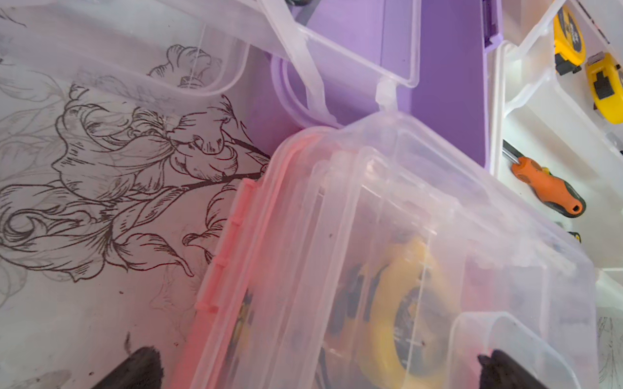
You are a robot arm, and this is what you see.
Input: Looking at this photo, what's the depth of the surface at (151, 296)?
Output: 0.174 metres
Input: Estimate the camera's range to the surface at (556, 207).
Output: 0.362 metres
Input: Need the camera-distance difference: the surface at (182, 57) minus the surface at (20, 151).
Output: 0.043 metres
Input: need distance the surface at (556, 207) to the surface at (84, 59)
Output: 0.447 metres
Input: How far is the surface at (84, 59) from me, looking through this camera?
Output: 0.175 metres
